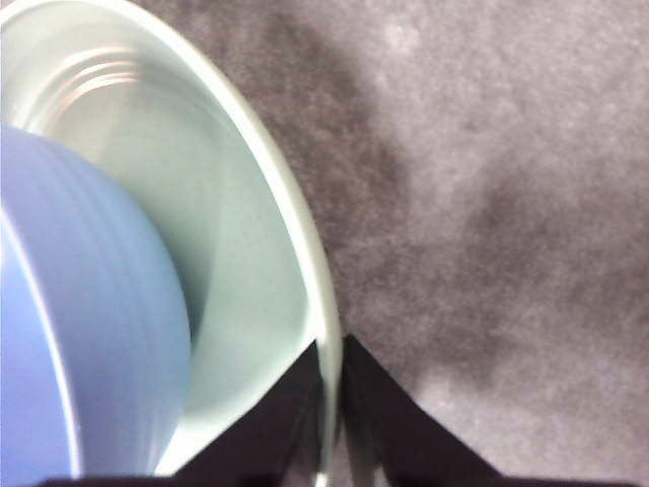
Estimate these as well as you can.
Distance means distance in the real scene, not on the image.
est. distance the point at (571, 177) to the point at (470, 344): 1.8in
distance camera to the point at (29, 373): 6.2in
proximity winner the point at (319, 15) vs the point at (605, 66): The point at (605, 66)
